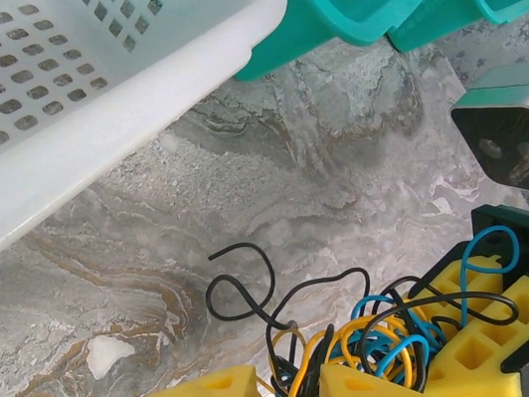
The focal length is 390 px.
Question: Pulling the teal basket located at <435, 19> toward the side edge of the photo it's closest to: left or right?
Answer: right

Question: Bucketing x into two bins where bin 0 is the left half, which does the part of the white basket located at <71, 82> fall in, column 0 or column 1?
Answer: column 0

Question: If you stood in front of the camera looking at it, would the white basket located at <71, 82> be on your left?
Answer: no

